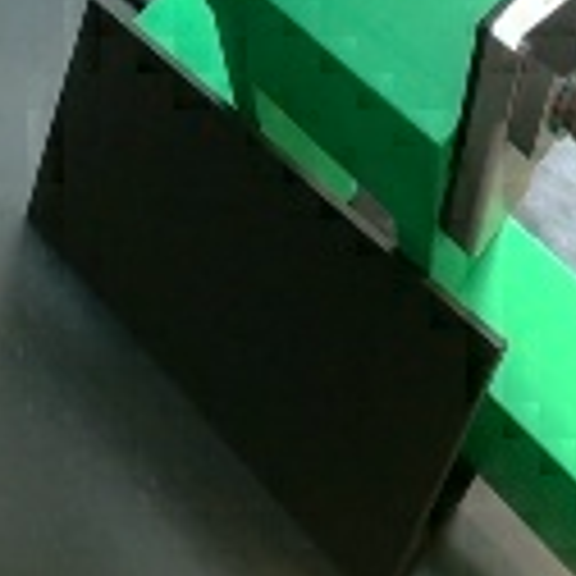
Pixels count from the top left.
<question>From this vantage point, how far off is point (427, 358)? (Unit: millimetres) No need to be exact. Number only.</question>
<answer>140</answer>
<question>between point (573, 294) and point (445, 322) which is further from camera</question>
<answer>point (573, 294)</answer>
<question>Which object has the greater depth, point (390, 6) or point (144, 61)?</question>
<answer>point (144, 61)</answer>
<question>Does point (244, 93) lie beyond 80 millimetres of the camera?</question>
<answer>Yes</answer>
